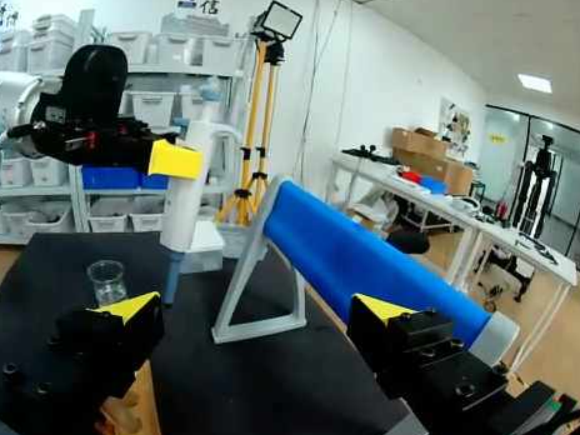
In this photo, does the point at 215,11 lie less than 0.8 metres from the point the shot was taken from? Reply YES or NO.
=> NO.
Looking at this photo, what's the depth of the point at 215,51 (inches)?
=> About 57.5 inches.
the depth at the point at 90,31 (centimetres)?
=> About 100.2 centimetres.
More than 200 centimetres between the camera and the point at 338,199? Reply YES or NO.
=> YES.
